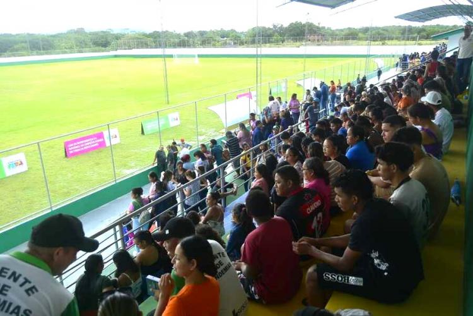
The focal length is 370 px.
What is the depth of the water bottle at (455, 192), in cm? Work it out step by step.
Edges: (456, 179), (456, 205)
Real size ≈ 29.5 cm
Size in the image = 205 - 179 = 26 px
Distance = focal length × real size / size in the image = 370 × 29.5 / 26 = 419.8 cm
